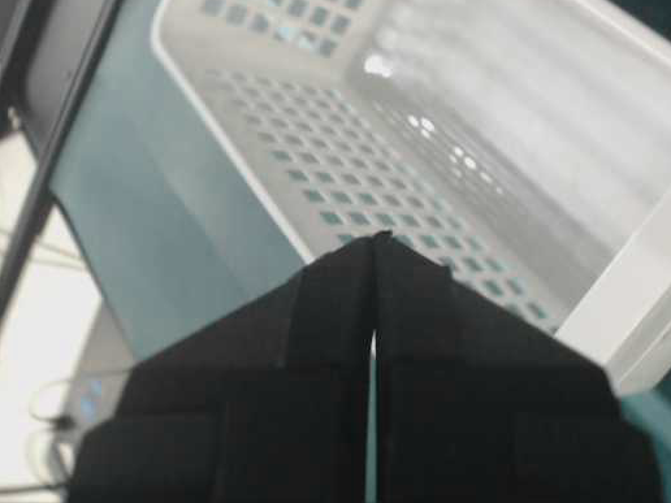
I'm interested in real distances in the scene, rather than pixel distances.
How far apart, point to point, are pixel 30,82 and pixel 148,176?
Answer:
~23.8 centimeters
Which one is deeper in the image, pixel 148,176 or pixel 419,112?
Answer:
Looks like pixel 148,176.
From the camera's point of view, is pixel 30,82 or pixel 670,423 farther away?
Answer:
Pixel 30,82 sits farther back.
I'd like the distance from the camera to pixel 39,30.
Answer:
It's roughly 77.8 centimeters from the lens.
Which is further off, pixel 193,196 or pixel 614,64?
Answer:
It would be pixel 193,196.
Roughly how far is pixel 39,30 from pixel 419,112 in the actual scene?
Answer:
approx 48.6 centimeters
